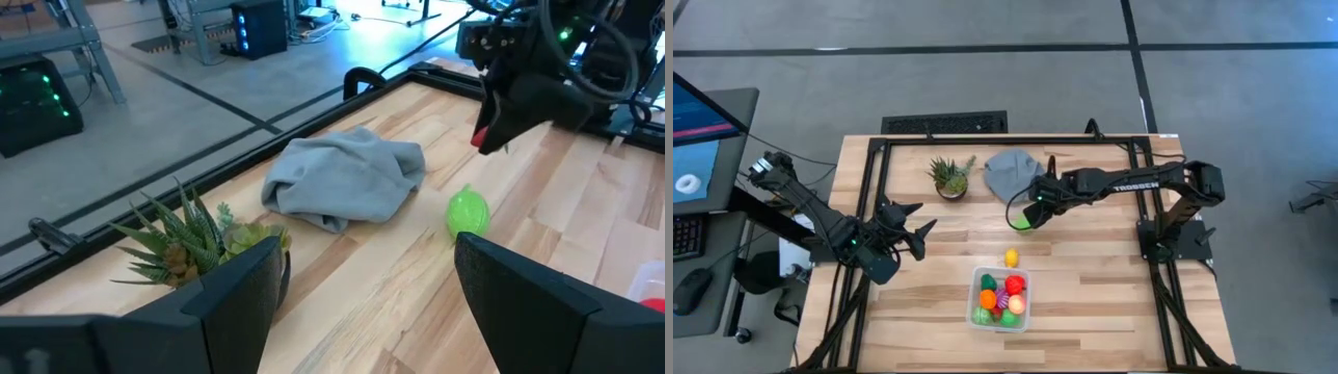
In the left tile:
For this image, is the potted plant seen at [193, 238] less than 1.8 ft away from the camera?
Yes.

Distance of the potted plant seen at [193, 238] relative to the spot at [6, 149]?
8.9 ft.

Need depth of the spot at [97, 66] from the camera.
8.3 ft.

Find the distance between the spot at [6, 149] and the camera.
6.9 ft.

